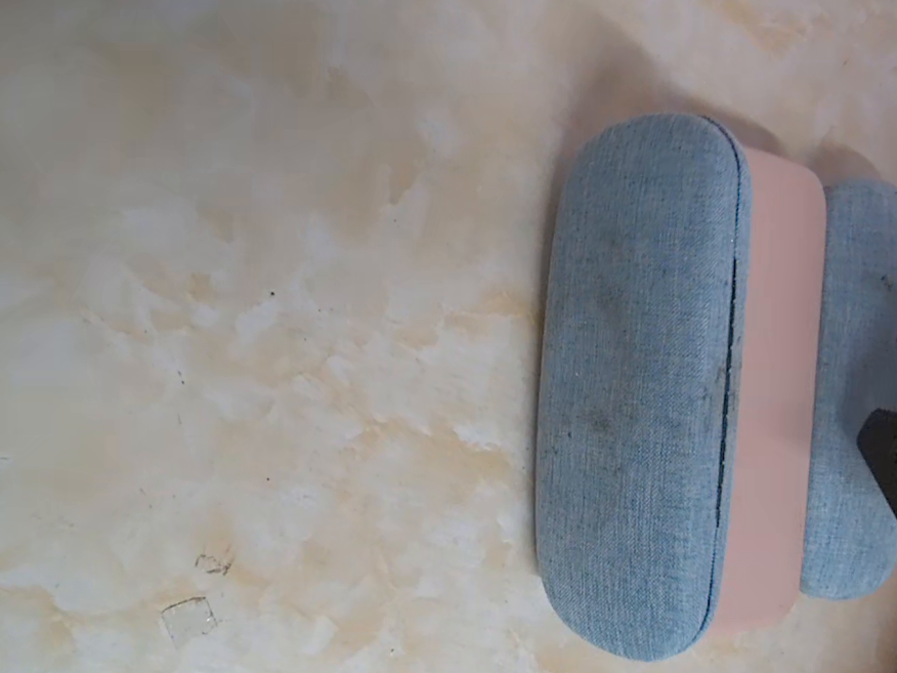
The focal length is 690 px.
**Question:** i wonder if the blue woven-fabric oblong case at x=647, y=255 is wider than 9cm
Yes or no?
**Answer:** no

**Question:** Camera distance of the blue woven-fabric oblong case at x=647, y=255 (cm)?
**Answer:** approx. 19.2cm

